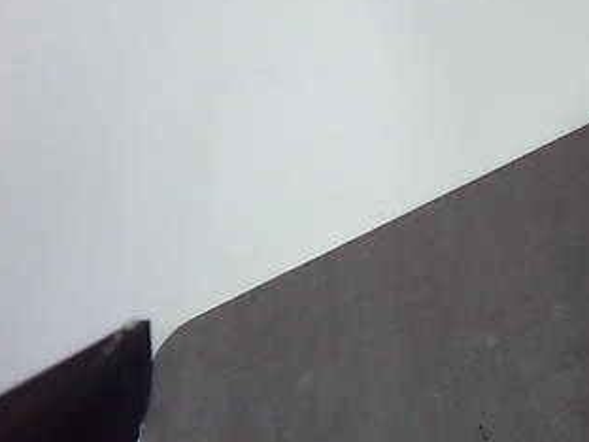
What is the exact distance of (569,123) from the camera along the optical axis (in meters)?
0.850

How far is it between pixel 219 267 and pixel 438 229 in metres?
0.242

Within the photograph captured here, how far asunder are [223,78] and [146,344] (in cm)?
67.6

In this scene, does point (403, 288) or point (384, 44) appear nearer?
point (384, 44)

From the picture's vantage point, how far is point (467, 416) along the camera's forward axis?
0.714 m

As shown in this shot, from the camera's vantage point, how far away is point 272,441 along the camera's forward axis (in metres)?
0.819

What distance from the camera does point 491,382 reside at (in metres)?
0.720

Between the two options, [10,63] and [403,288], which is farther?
[403,288]

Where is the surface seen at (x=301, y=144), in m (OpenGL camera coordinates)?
(0.006, 0.075, -0.848)

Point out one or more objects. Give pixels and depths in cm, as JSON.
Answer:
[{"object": "table", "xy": [461, 435], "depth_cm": 70.5}]

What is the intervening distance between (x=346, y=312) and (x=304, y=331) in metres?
0.048

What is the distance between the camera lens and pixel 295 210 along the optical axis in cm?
90.6

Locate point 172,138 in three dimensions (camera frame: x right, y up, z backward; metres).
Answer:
(-0.114, 0.079, -0.837)

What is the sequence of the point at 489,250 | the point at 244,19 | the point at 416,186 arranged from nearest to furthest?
1. the point at 244,19
2. the point at 489,250
3. the point at 416,186

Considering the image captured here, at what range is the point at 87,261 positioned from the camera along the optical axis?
934 mm

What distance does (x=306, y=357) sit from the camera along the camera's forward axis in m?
0.861

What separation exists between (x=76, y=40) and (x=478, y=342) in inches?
17.20

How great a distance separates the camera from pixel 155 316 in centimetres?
99.3
